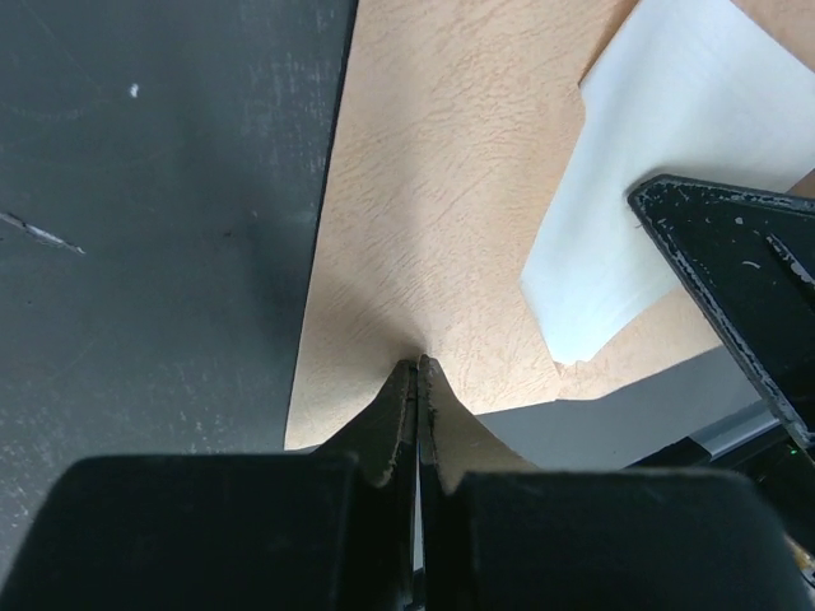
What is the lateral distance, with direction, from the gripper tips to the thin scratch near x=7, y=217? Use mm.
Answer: left 70
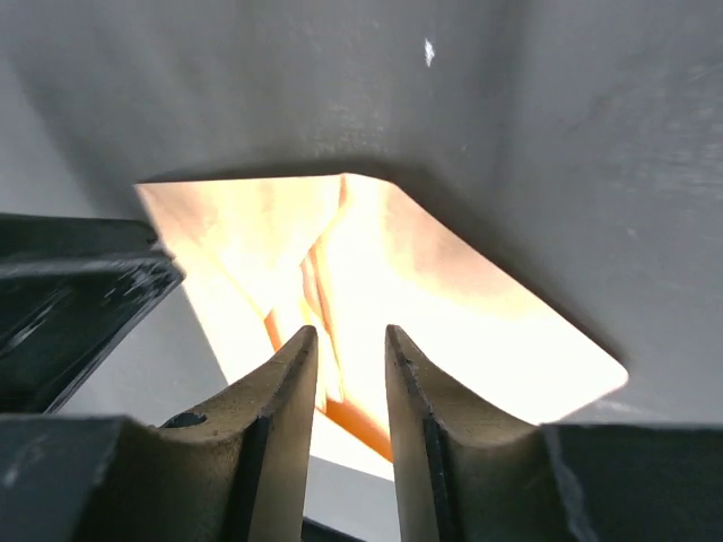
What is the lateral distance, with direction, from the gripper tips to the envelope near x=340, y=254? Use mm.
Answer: left 4
